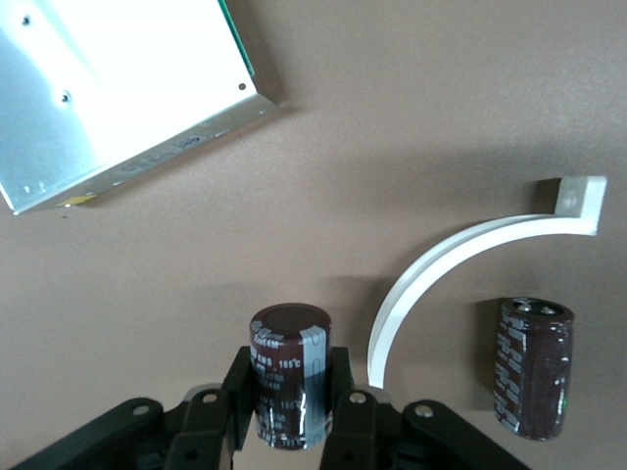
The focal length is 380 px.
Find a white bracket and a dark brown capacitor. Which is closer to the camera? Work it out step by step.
White bracket: at (449, 256), depth ≈ 16.9 cm
Dark brown capacitor: at (290, 377), depth ≈ 12.6 cm
Depths: 12.6 < 16.9
Closer to the camera: dark brown capacitor
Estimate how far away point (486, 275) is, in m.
0.193
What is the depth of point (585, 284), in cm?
18.9
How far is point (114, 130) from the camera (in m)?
0.163
